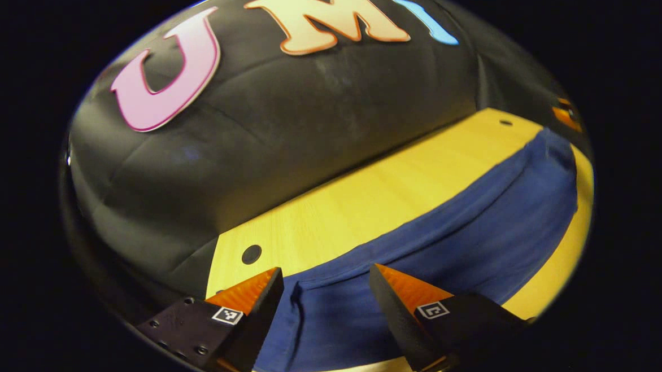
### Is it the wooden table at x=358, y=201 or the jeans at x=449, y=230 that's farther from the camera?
the wooden table

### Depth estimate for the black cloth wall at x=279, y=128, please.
about 31.9 cm

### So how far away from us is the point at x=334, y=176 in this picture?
about 43.1 cm

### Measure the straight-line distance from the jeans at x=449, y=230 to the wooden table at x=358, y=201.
about 18.2 cm

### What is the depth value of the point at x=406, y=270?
about 18.1 cm

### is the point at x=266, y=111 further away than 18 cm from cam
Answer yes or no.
yes

